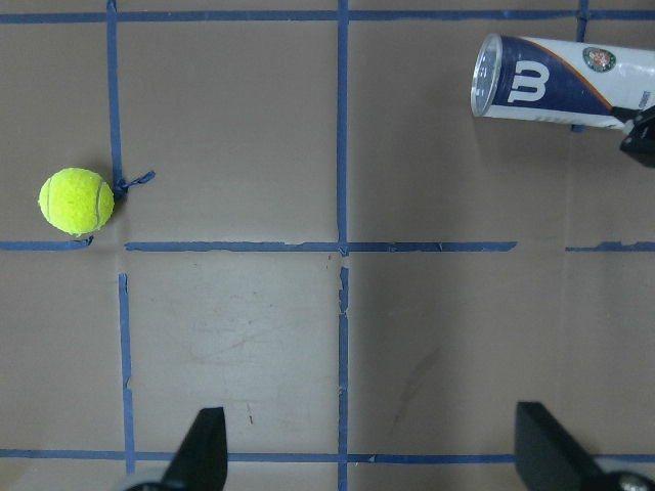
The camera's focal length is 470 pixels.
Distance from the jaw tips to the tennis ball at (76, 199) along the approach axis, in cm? 30.2 centimeters
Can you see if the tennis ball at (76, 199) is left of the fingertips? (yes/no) yes
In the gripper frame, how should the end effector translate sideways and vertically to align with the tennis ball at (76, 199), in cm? 25.8 centimeters left, 6.9 centimeters up
